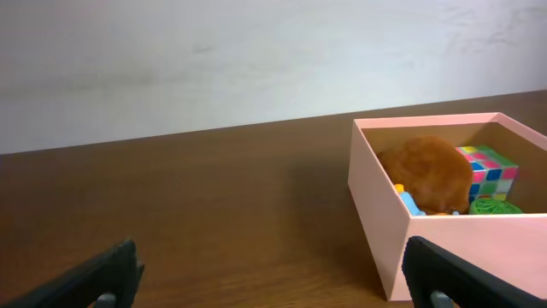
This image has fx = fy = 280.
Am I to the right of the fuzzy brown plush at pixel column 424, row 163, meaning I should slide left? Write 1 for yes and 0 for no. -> 0
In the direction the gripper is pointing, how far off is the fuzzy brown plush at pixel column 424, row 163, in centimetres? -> approximately 21.9 centimetres
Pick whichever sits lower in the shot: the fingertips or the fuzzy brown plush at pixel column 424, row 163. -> the fingertips
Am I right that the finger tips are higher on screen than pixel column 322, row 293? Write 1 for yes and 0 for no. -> 1
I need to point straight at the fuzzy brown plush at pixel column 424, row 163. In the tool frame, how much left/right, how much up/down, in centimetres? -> 17.7 centimetres to the right, 8.1 centimetres down
